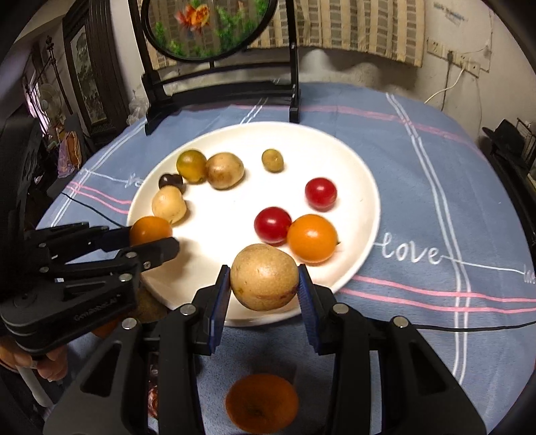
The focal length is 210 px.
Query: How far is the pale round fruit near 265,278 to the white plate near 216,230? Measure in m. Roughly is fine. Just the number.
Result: 0.11
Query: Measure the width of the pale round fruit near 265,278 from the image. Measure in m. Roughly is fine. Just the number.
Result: 0.04
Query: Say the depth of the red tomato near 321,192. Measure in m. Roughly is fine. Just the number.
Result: 0.18
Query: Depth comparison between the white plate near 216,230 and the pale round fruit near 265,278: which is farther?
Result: white plate
